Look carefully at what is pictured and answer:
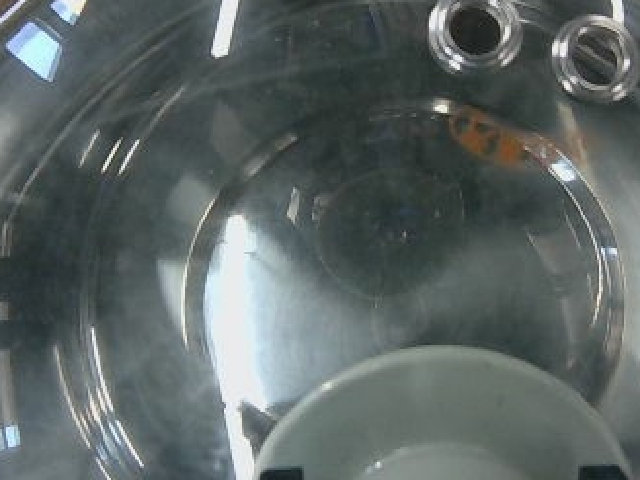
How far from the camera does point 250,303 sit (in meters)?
0.256

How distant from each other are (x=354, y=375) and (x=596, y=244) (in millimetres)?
115

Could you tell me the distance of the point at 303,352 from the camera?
26.0 centimetres

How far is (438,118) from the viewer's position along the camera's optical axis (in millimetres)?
240

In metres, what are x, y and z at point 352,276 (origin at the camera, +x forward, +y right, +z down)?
(0.255, 0.009, 0.010)

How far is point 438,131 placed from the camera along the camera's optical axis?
24.2cm

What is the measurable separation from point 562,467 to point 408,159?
0.369 feet

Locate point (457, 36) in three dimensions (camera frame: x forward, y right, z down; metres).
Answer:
(0.216, 0.034, -0.050)

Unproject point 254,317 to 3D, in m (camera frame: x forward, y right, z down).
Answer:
(0.257, -0.018, 0.021)

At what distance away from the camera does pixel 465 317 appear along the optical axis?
0.849 feet

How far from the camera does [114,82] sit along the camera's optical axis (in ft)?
0.671

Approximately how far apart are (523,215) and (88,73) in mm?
123

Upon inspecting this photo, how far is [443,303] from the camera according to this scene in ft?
0.846

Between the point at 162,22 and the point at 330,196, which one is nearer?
the point at 162,22

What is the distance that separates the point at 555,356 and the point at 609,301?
23mm

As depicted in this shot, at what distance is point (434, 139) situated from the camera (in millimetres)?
243

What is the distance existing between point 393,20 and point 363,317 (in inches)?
3.45

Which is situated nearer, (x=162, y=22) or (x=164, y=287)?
(x=162, y=22)

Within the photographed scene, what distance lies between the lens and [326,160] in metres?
0.245

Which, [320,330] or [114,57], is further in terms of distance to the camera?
[320,330]

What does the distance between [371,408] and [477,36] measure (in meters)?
0.103
